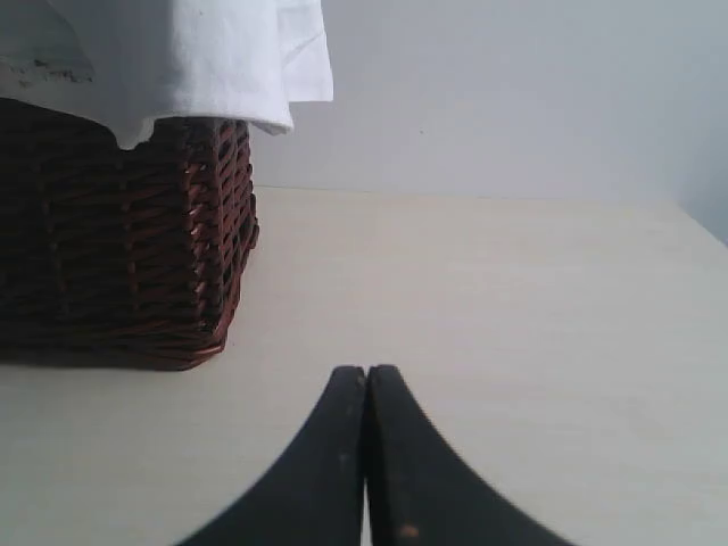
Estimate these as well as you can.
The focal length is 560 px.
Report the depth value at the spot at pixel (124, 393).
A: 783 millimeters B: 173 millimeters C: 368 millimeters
C
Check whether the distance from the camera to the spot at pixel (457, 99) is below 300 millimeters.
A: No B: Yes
A
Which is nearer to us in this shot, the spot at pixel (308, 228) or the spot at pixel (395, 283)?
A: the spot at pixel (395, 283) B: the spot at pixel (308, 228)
A
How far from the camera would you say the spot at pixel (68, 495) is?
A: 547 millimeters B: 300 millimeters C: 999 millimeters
B
